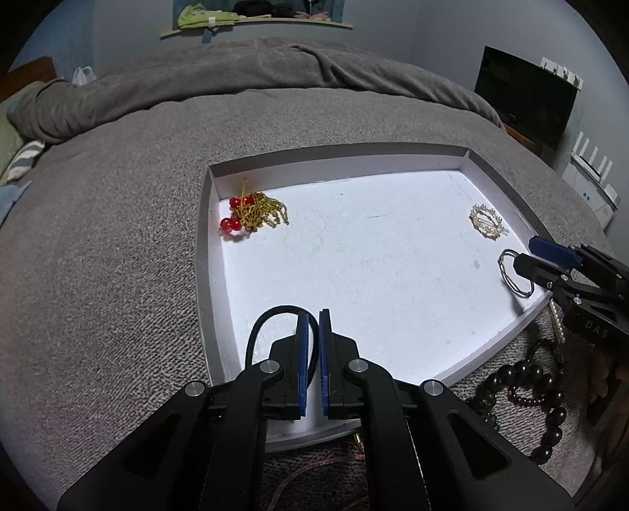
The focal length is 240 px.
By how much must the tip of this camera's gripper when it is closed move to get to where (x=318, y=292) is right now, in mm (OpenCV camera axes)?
(2, -15, 16)

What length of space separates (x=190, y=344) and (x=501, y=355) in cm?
19.4

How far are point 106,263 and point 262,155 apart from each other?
16.0cm

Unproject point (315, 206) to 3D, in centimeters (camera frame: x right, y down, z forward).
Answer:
(0.0, -4.4, 19.8)

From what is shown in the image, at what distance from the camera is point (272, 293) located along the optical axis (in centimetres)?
14.4

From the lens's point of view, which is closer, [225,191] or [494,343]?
[494,343]

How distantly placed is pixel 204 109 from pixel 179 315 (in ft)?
1.447

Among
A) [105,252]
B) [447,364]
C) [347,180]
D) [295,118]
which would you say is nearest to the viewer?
[447,364]

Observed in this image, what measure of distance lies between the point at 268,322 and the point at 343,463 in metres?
0.086

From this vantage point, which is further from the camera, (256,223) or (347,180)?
(347,180)

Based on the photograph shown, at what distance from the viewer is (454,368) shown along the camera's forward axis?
116 millimetres

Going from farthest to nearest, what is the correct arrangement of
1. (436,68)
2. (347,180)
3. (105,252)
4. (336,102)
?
(436,68)
(336,102)
(347,180)
(105,252)

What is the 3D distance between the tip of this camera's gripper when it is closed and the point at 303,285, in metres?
0.027

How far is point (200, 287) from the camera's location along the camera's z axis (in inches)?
4.23

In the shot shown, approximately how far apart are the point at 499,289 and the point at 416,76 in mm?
734

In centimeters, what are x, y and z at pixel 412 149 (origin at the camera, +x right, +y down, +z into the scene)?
(10.2, -11.5, 22.1)

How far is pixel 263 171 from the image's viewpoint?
7.53 inches

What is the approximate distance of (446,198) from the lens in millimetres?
219

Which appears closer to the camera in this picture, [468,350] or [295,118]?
[468,350]

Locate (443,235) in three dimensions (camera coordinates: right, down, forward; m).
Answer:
(0.109, -0.020, 0.184)

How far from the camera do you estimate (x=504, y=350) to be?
0.386ft

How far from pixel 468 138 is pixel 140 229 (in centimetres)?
57.9

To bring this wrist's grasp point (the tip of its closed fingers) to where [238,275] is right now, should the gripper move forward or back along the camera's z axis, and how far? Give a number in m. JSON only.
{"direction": "forward", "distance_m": 0.020}

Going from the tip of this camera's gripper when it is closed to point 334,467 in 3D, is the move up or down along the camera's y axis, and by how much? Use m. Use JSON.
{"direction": "down", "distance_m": 0.061}

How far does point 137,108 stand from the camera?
41.5cm

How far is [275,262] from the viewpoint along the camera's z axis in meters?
0.160

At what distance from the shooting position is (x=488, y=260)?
0.169 m
